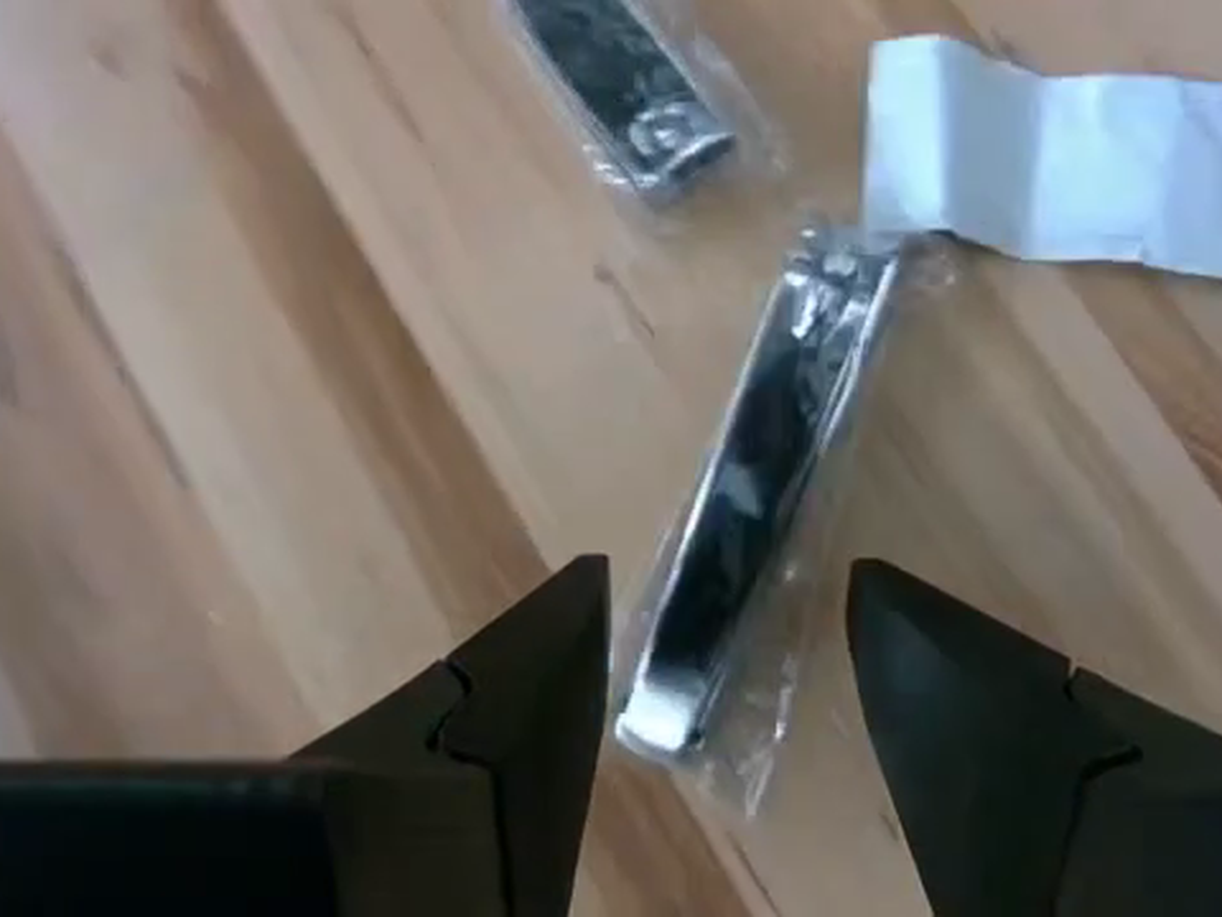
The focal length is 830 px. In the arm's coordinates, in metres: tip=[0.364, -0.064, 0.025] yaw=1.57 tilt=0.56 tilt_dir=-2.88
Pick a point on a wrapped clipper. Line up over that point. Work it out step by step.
Wrapped clipper: pixel (757, 485)
Going straight down, the gripper lands at: (739, 609)
Gap right in the picture ≈ 0.003 m
Gap up in the picture ≈ 0.017 m
Picture right, in the arm's axes = (cos(yaw), sin(yaw)) = (cos(1.57), sin(1.57)) = (0.001, 1.000)
Picture up, in the arm's axes = (-sin(yaw), cos(yaw)) = (-1.000, 0.001)
Move = gap right × picture right + gap up × picture up = 0.003 × (0.001, 1.000) + 0.017 × (-1.000, 0.001) = (-0.017, 0.003) m
New position = tip + move = (0.364, -0.064) + (-0.017, 0.003) = (0.347, -0.061) m
Length of the move = √((-0.017)² + 0.003²) = 0.017 m
Lined up to begin with (within 0.02 m)? 0.017 < 0.02, so yes
